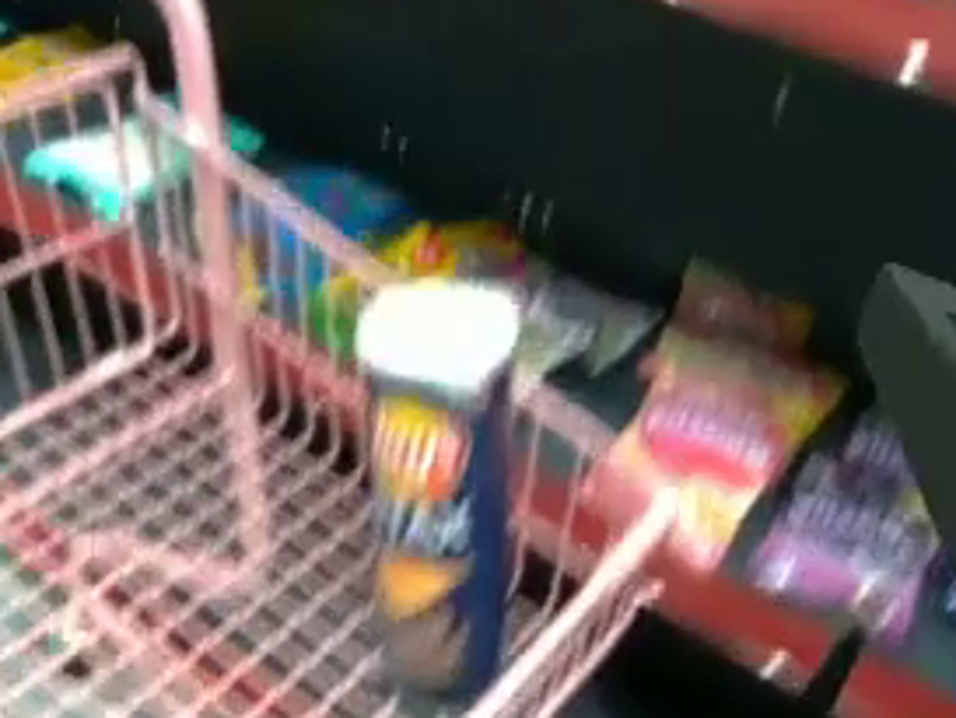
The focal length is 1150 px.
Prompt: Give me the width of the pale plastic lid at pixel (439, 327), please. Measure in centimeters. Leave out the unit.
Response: 6.6

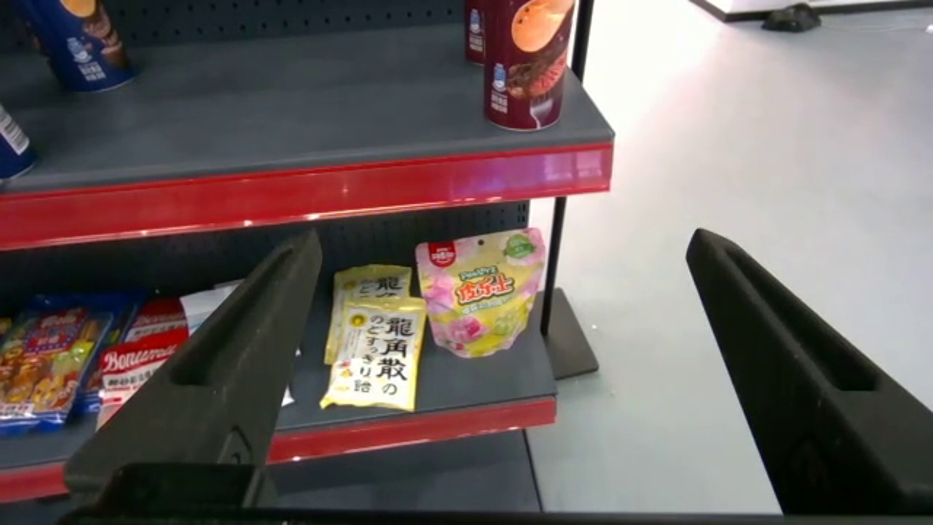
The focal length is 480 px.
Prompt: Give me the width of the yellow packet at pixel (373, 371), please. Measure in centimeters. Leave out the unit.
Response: 12.1

